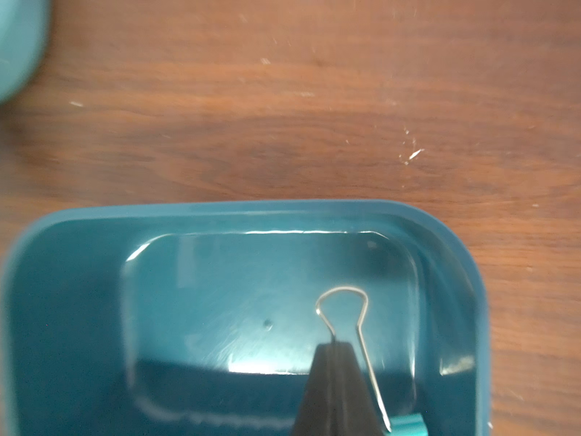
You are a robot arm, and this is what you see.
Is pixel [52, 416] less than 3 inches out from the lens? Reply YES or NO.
NO
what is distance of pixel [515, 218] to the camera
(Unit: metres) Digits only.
0.156
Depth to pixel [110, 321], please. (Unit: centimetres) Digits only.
19.3
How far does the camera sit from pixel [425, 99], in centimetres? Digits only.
16.7
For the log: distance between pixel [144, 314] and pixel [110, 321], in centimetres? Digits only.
2.1
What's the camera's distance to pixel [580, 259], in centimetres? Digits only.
14.8
